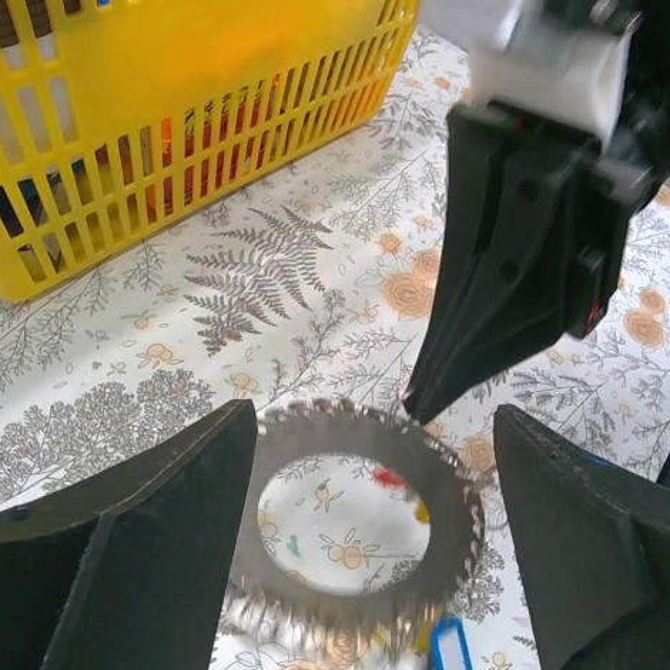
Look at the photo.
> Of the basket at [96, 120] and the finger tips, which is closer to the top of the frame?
The basket at [96, 120] is nearer the top of the frame than the finger tips.
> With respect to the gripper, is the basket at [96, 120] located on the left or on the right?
I'd say left.
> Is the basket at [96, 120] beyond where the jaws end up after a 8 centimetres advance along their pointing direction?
Yes
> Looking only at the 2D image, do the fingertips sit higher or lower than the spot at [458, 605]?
The fingertips are higher in the 2D image.
